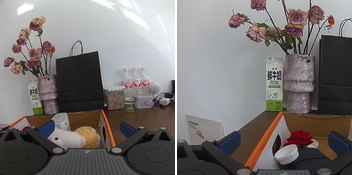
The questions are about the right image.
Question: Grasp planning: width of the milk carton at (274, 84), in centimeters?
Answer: 7.2 cm

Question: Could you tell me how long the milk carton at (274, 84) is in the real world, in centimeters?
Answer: 23.2 cm

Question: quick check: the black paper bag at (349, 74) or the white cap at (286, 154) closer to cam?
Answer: the white cap

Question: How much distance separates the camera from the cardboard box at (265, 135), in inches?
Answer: 8.5 in

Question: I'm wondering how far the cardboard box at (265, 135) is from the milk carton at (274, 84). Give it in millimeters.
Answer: 385 mm

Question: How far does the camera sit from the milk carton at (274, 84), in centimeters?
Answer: 58.3 cm

